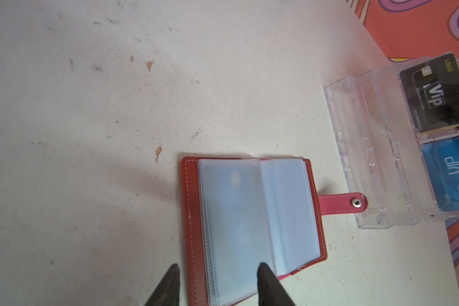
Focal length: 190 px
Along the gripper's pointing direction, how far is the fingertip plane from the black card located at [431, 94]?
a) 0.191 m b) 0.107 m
a
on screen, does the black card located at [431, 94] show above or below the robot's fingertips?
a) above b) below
a
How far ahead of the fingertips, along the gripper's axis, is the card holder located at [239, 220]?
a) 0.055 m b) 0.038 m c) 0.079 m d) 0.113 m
a
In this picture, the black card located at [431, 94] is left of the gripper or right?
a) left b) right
b
